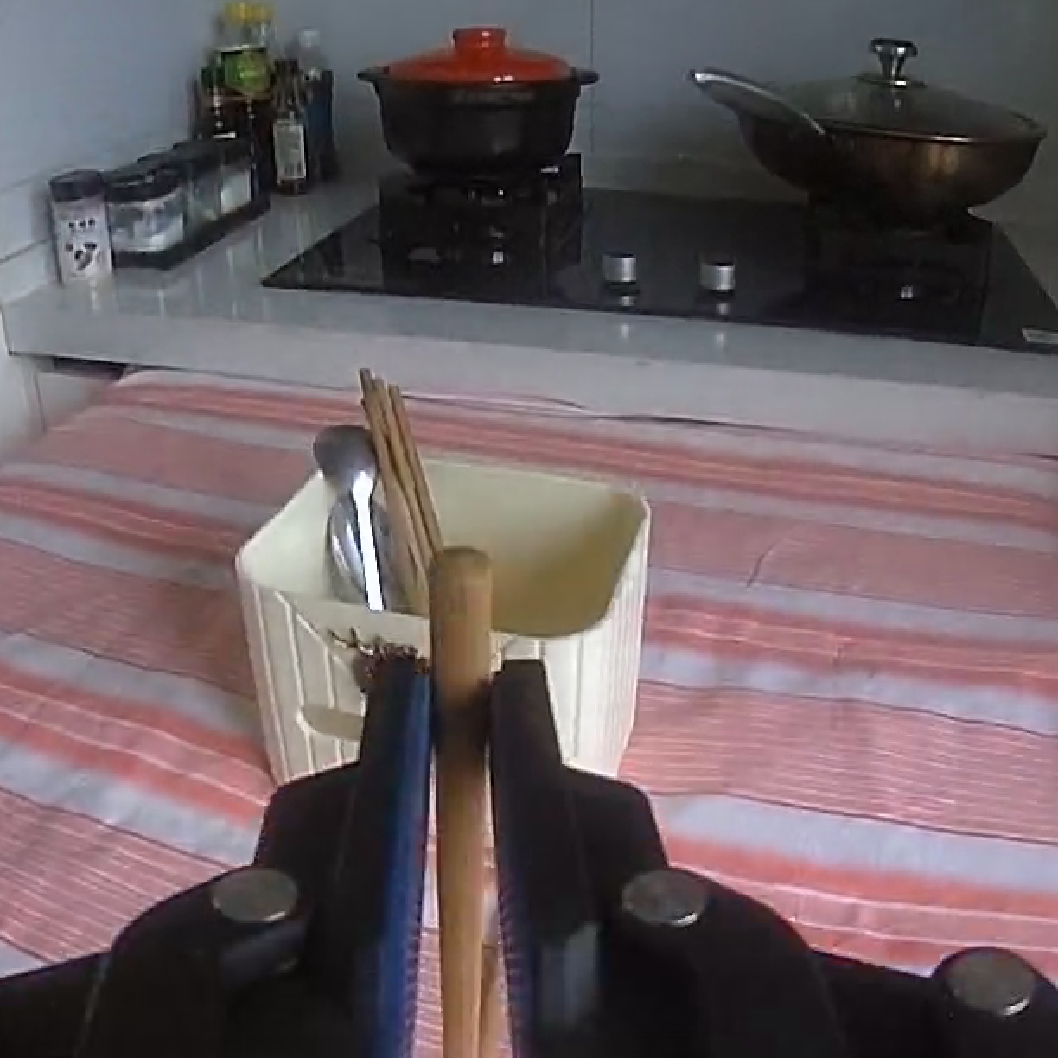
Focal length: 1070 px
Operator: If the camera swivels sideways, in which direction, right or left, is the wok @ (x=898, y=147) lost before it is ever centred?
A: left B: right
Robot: A
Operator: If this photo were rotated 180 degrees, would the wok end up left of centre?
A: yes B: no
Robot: A
